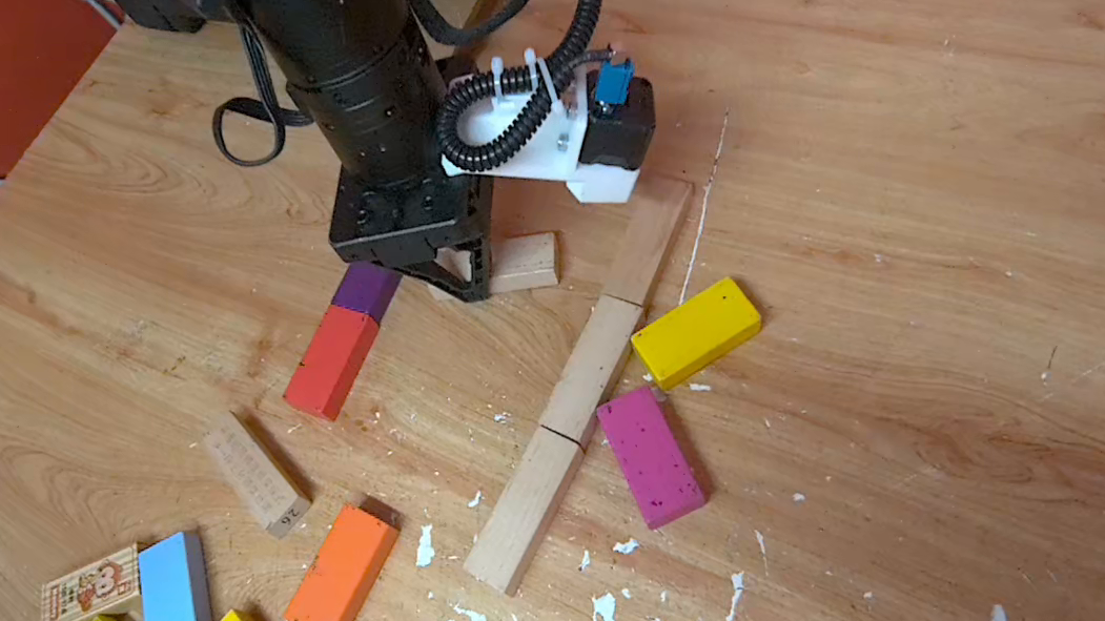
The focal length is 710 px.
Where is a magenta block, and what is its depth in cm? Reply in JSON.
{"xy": [651, 458], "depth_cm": 33.6}
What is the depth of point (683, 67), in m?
0.446
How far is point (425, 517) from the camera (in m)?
0.370
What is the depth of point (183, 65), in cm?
57.8
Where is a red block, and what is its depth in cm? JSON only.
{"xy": [330, 359], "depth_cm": 40.8}
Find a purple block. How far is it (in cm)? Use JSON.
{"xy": [364, 288], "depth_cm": 42.2}
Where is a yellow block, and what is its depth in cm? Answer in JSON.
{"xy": [694, 331], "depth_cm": 35.7}
